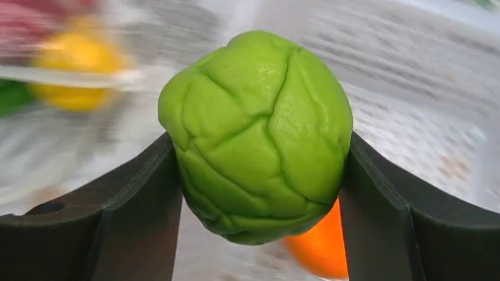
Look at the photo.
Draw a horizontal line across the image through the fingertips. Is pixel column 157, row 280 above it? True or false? False
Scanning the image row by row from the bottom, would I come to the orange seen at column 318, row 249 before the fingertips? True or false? True
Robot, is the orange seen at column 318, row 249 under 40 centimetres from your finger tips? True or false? True
